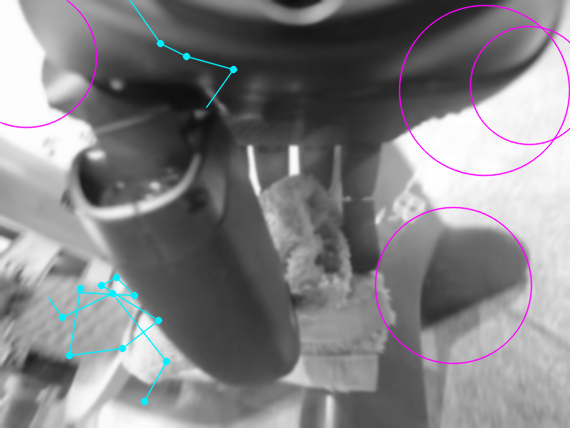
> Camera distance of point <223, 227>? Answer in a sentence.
Point <223, 227> is at a depth of 2.3 inches.
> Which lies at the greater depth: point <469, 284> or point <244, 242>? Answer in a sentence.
Out of point <469, 284> and point <244, 242>, the one further from the camera is point <469, 284>.
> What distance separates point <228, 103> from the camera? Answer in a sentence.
From where the picture was taken, point <228, 103> is about 2.3 inches away.
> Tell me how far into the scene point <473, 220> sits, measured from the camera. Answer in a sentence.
The range from the camera to point <473, 220> is 6.8 inches.
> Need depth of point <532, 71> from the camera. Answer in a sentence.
The camera is separated from point <532, 71> by 8.0 inches.
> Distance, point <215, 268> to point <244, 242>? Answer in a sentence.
The direct distance between point <215, 268> and point <244, 242> works out to 0.3 inches.
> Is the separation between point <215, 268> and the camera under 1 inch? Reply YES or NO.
NO
